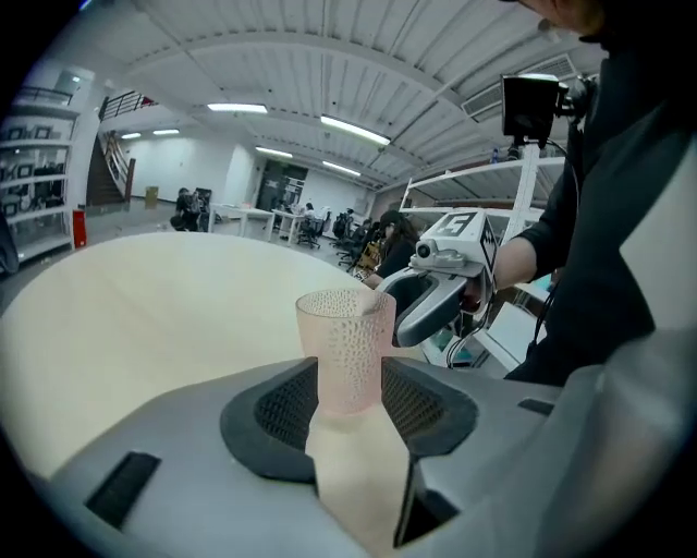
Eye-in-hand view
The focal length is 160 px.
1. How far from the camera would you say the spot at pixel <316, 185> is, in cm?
About 497.4 cm
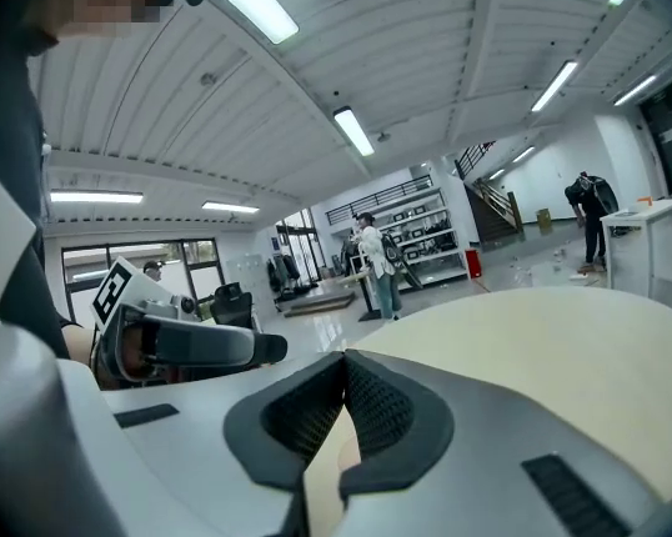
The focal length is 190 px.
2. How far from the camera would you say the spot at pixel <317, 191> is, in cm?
About 450.1 cm
